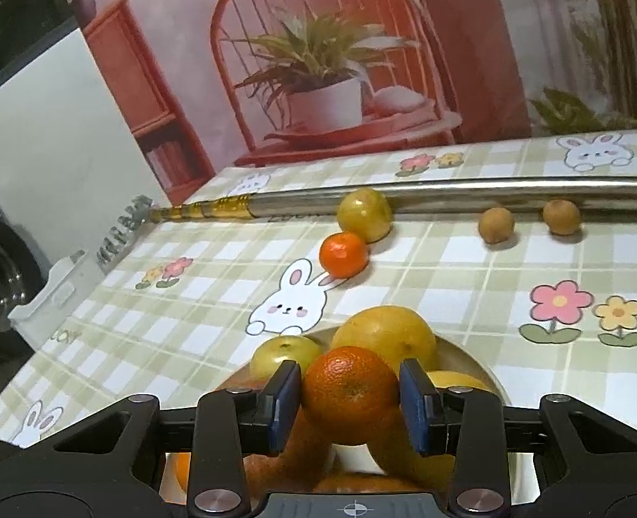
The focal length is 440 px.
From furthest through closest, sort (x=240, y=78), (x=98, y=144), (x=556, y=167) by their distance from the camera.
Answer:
(x=98, y=144) → (x=240, y=78) → (x=556, y=167)

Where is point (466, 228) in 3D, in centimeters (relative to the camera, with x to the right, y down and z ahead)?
(12.5, -2.6, 36.4)

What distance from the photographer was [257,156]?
936mm

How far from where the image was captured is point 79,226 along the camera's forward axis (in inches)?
61.69

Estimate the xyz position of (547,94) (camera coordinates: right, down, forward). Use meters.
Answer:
(0.356, -0.262, 0.607)

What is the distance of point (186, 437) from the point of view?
0.296 ft

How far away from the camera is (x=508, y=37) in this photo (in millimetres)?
577

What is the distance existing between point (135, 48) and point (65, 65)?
0.651 metres

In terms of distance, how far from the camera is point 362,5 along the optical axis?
0.634m

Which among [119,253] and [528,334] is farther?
[119,253]

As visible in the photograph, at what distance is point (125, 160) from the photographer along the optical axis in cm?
147.9

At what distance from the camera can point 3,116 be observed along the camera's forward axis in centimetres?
129.9

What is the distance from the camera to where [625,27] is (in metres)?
0.475

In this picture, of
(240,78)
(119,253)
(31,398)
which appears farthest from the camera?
(240,78)

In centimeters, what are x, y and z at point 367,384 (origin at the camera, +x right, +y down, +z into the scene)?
(1.4, 3.7, 12.6)

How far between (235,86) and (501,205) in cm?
65.8

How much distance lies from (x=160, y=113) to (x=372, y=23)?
1.828 feet

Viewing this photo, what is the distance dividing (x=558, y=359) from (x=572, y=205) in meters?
0.132

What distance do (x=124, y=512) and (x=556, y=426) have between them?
77 mm

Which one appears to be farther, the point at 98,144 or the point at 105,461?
the point at 98,144

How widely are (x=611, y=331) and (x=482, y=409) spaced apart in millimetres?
199

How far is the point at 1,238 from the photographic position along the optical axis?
1.359 meters
